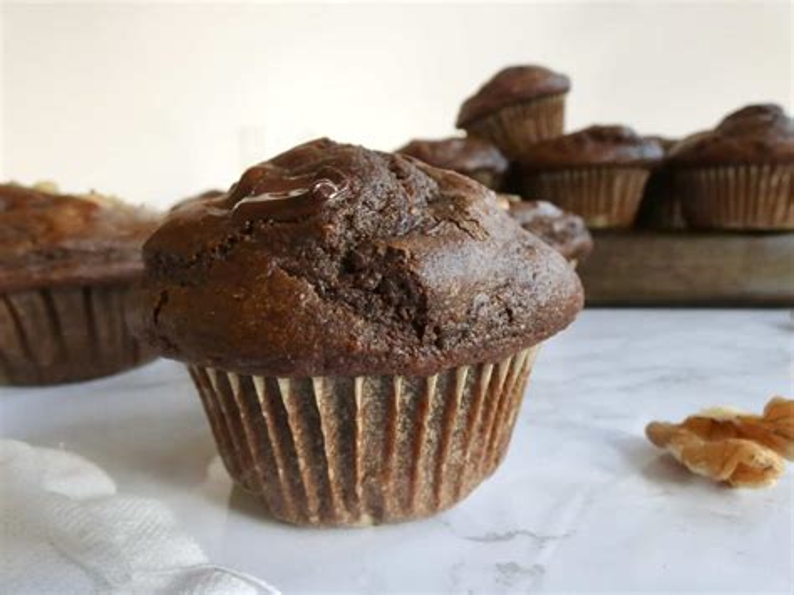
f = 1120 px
How far does the camera sit from the point at <176, 325>? Say it as you would aloud. -> two hundred eleven millimetres
How far does the camera sit from the glossy chocolate drizzle? Say it as you would aloud. -> two hundred twelve millimetres
How far does the camera sit from the point at <464, 263>? Say it as you would aloud. -> two hundred ten millimetres
How far does the camera sit from the paper muffin cup near <364, 438>? Say it as you would aloud. -> two hundred seventeen millimetres
How far does the camera sit from the point at <779, 423>? Say it as you would aloud. -> two hundred forty-seven millimetres
How far does the camera sit from the point at <362, 287>? Say it as you would aloud. -> two hundred five millimetres
